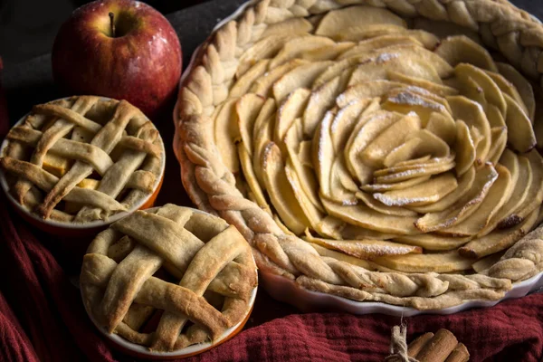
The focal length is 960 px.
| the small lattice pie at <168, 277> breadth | 10.3 centimetres |
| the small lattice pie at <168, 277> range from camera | 58.0 centimetres |
